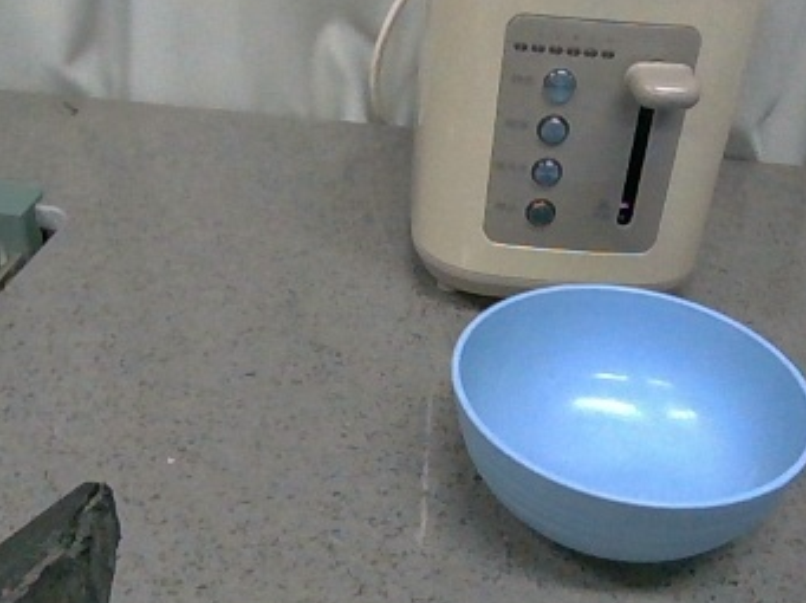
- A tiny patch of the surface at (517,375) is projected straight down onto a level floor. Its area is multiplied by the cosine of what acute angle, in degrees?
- Roughly 61°
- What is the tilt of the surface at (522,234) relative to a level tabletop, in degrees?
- Roughly 87°
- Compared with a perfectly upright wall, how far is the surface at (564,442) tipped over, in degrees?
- Roughly 76°
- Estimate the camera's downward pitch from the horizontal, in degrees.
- Roughly 30°
